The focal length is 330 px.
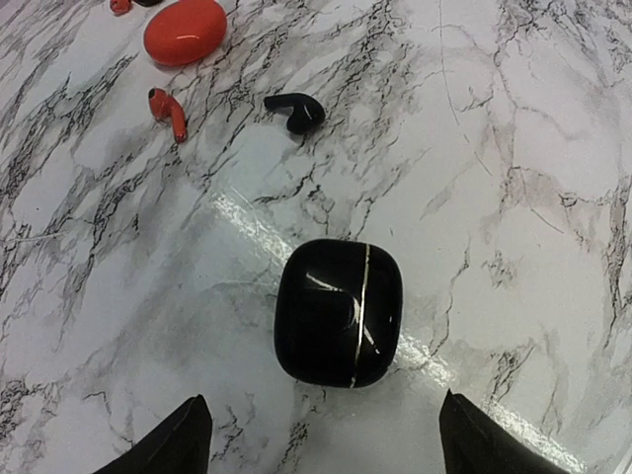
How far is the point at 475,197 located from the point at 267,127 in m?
0.102

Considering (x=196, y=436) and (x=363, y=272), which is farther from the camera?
(x=363, y=272)

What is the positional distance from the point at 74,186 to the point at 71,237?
0.095 ft

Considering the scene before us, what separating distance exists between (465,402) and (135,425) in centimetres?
13.7

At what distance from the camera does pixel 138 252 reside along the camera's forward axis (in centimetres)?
13.7

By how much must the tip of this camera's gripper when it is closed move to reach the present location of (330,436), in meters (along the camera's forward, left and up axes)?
(0.028, -0.002, -0.026)

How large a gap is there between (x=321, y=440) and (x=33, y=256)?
17.7cm

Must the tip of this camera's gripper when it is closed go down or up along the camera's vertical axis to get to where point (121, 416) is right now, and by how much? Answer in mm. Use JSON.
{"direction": "down", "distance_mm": 27}

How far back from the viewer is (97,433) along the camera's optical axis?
0.119m

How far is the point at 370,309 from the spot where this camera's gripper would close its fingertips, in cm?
3.8

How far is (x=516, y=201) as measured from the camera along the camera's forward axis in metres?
0.141

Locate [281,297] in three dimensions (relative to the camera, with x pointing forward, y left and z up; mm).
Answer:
(114, 14, -19)

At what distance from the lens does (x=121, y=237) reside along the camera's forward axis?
139mm

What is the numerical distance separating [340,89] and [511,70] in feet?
0.349

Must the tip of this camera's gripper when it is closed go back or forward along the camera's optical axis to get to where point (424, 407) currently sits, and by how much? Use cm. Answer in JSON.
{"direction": "forward", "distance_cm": 3.0}

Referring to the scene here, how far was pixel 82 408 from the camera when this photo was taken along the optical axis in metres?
0.121

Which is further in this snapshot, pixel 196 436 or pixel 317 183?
pixel 317 183

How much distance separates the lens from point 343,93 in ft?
0.501

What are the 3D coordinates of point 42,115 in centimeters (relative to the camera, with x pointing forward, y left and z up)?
(15.7, 18.6, 8.6)

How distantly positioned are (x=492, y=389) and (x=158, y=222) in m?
0.167

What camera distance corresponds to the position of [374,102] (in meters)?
0.151

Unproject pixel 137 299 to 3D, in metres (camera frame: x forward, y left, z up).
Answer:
(0.133, 0.083, -0.025)

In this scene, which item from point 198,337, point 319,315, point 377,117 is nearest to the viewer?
point 319,315

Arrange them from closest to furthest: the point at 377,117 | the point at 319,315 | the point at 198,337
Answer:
the point at 319,315
the point at 198,337
the point at 377,117

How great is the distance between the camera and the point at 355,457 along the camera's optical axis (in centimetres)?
11.9

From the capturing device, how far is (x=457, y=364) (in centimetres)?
12.6
